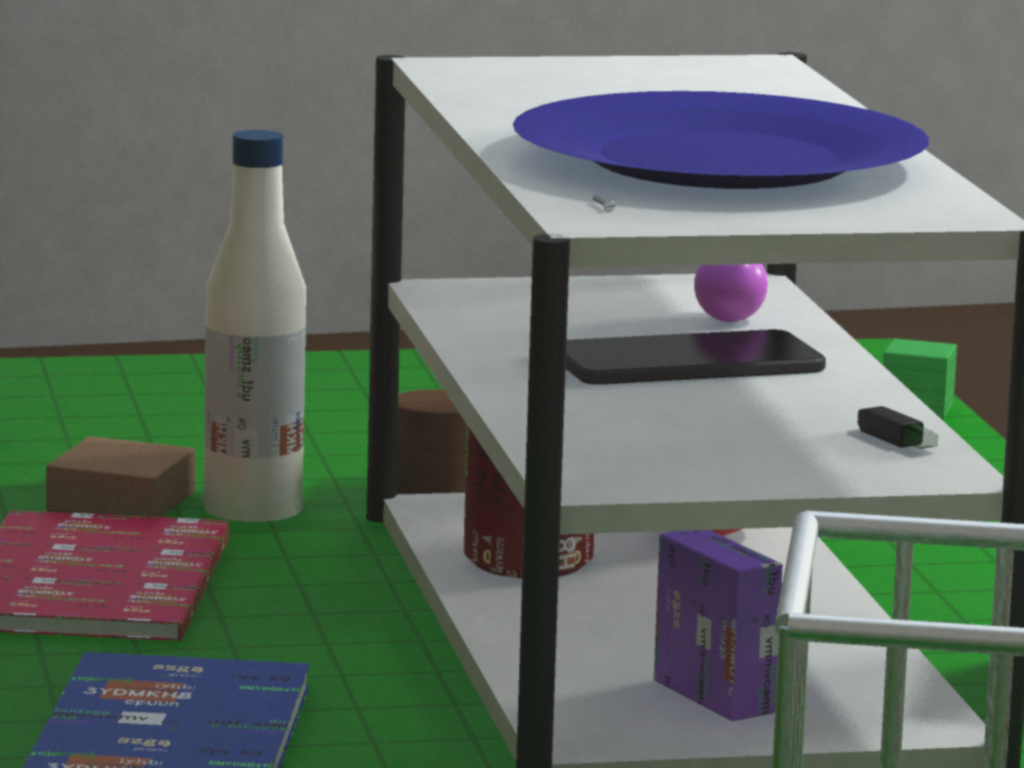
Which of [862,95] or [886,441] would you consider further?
[862,95]

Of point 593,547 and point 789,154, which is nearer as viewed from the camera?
point 789,154

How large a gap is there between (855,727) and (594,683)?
0.144 meters

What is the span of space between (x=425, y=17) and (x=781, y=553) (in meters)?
3.397

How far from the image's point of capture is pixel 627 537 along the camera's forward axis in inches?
93.03

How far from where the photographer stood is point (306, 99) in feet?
18.544

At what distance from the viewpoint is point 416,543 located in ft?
7.675

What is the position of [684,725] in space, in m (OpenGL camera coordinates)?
(0.088, -0.174, -2.055)

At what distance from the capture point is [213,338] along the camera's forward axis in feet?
7.882

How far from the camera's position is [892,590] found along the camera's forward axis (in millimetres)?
2328

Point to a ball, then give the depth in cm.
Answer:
[731,290], 229.7 cm

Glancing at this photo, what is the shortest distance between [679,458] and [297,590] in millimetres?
334

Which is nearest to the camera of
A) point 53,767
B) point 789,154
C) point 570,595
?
point 53,767

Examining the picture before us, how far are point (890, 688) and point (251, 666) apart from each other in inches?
20.43

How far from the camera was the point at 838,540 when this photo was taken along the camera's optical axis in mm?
2419

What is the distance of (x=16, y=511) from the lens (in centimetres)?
239.0

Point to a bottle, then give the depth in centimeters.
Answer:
[255, 348], 239.2 centimeters

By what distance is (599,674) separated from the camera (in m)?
2.127

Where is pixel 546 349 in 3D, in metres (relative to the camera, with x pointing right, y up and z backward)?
(0.017, 0.017, -1.928)
